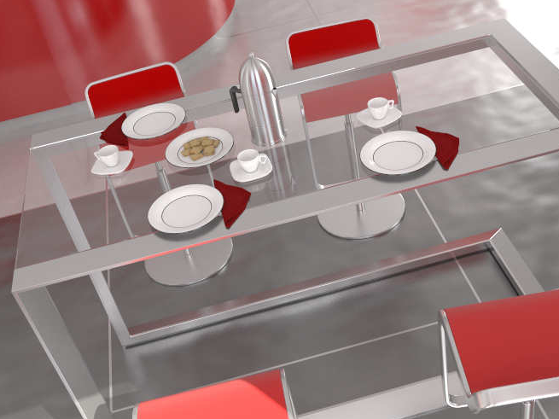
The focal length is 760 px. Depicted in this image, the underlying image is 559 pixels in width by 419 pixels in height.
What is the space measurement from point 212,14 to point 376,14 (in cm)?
111

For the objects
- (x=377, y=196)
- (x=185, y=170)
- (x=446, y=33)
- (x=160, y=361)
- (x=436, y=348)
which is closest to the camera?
(x=377, y=196)

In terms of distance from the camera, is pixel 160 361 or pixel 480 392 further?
pixel 160 361

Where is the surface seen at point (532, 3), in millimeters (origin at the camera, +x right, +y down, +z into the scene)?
(1646, -1339, 4900)

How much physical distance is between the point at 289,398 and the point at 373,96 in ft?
3.39

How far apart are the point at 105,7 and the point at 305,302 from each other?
91.5 inches

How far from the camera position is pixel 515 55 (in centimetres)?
247

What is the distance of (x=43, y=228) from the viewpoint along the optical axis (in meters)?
2.18

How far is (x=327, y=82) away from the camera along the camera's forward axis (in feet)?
8.34

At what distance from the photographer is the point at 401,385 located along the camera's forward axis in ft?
9.01

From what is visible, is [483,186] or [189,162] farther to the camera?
[483,186]

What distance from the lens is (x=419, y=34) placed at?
4835 millimetres

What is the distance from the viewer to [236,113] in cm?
248

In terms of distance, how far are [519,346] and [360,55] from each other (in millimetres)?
1214

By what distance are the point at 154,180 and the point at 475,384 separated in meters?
1.09

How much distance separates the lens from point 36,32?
174 inches

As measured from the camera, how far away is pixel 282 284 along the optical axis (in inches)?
129

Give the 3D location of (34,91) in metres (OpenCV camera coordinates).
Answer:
(-1.47, -0.71, 4.62)

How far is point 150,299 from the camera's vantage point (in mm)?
3345

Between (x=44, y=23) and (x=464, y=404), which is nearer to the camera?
(x=464, y=404)

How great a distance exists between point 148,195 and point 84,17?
2588 millimetres

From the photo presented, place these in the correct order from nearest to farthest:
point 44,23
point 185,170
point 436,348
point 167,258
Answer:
point 185,170, point 436,348, point 167,258, point 44,23

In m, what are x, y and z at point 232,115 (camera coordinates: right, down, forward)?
(-0.15, -0.31, 2.48)
